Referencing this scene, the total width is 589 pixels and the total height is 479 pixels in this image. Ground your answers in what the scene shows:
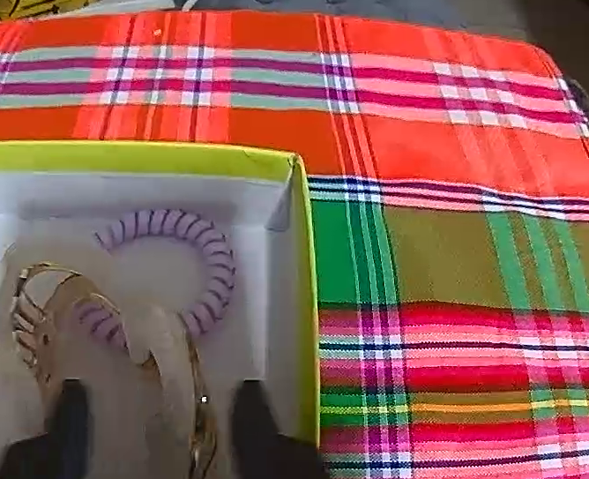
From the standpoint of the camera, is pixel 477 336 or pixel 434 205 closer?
pixel 477 336

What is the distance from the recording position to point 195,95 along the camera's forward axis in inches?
8.95

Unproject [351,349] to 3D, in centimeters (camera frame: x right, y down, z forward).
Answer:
(1.8, 3.3, 16.4)

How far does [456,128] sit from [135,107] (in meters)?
0.14

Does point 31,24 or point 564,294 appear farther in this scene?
point 31,24

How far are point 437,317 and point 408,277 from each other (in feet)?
0.06

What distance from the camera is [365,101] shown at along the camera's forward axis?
0.24m

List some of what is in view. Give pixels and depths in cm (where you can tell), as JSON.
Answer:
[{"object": "purple spiral hair tie", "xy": [216, 271]}, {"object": "plaid cloth", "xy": [514, 341], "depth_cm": 17.0}]

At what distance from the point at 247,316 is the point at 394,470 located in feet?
0.21

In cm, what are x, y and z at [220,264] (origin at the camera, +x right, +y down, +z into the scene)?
(-2.3, 0.8, 17.2)

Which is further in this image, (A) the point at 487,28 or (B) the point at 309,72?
(A) the point at 487,28

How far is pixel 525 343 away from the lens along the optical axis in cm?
17.0

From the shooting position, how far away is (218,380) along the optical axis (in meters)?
0.15

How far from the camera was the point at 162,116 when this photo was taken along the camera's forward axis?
21.8cm

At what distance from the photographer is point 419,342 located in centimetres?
16.7

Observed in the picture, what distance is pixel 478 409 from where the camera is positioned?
6.12 inches

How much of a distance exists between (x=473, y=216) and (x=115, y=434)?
148mm

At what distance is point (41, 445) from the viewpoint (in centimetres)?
8.2
